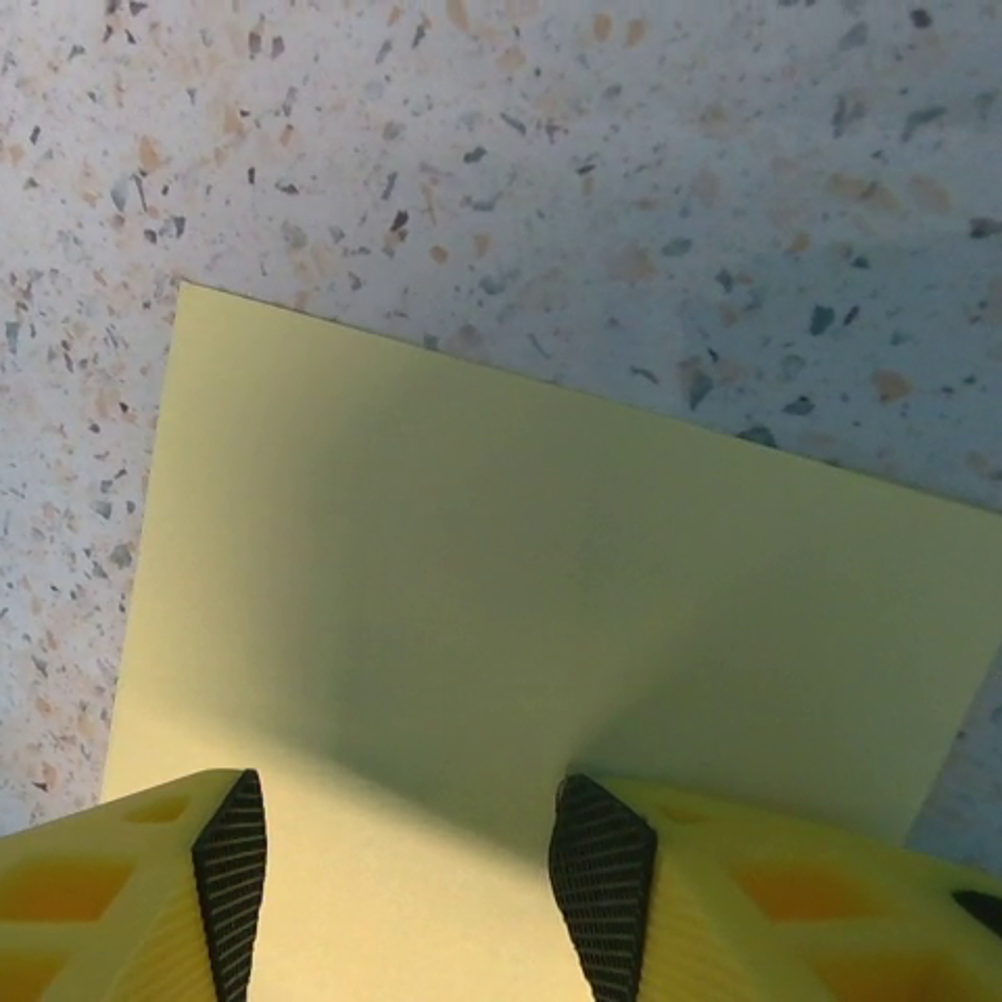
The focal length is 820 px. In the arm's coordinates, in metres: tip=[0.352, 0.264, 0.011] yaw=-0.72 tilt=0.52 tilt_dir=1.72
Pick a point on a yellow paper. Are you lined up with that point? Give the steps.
Yellow paper: at (439, 583)
Going straight down, the gripper lands at: (442, 792)
Error right in the picture ≈ 0.000 m
Error up in the picture ≈ 0.025 m
Picture right, in the arm's axes = (cos(yaw), sin(yaw)) = (cos(-0.72), sin(-0.72)) = (0.752, -0.659)
Picture up, in the arm's axes = (-sin(yaw), cos(yaw)) = (0.659, 0.752)
Move = error right × picture right + error up × picture up = 0.000 × (0.752, -0.659) + 0.025 × (0.659, 0.752) = (0.016, 0.019) m
Goal = tip + move = (0.352, 0.264) + (0.016, 0.019) = (0.368, 0.283) m
Length of the move = √(0.016² + 0.019²) = 0.025 m
Lined up (within 0.02 m)? 0.025 ≥ 0.02, so no
